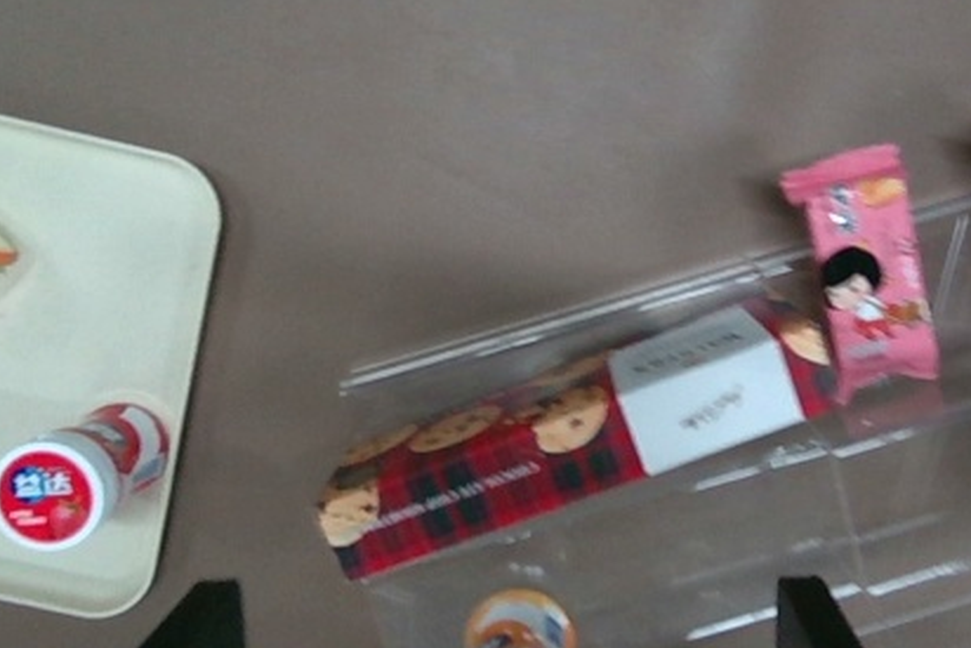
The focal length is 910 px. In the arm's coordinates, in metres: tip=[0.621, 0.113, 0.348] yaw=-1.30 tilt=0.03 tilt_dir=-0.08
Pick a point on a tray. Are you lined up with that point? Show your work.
Tray: at (119, 250)
Going straight down, the gripper lands at: (556, 306)
Offset right in the picture ≈ -0.240 m
Offset up in the picture ≈ 0.037 m
Picture right, in the arm's axes = (cos(yaw), sin(yaw)) = (cos(-1.30), sin(-1.30)) = (0.267, -0.964)
Picture up, in the arm's axes = (-sin(yaw), cos(yaw)) = (0.964, 0.267)
Move = offset right × picture right + offset up × picture up = -0.240 × (0.267, -0.964) + 0.037 × (0.964, 0.267) = (-0.028, 0.241) m
Target = tip + move = (0.621, 0.113) + (-0.028, 0.241) = (0.593, 0.354) m
Distance to move = √((-0.028)² + 0.241²) = 0.243 m
Lined up (within 0.02 m)? 0.243 ≥ 0.02, so no
